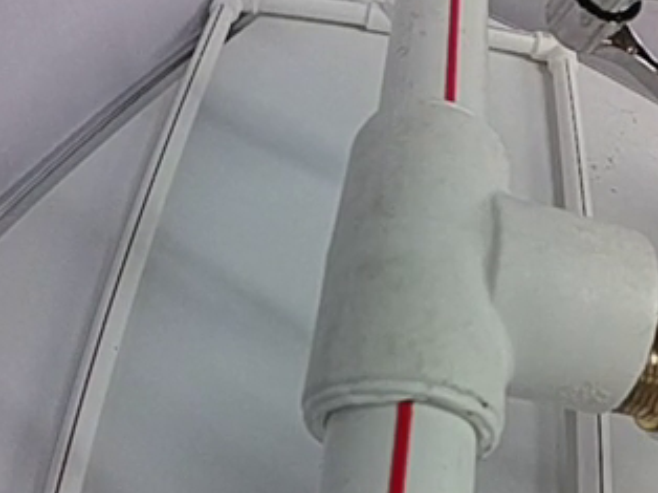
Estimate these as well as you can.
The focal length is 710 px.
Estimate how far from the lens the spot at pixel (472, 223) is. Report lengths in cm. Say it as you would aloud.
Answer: Twelve centimetres
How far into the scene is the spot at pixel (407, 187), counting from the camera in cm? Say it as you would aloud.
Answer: Thirteen centimetres
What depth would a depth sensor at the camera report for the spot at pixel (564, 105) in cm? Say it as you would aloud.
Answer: Seventy-three centimetres
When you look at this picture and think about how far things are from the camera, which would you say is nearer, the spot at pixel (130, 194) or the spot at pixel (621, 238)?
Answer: The spot at pixel (621, 238)
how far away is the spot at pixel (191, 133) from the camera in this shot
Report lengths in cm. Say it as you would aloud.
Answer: Sixty-seven centimetres
